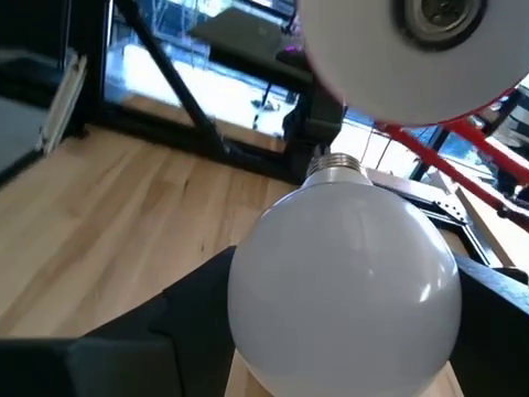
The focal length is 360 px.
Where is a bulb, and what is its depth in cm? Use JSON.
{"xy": [344, 285], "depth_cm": 7.0}
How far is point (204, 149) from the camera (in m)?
0.641
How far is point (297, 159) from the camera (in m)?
0.651
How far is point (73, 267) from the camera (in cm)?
37.3
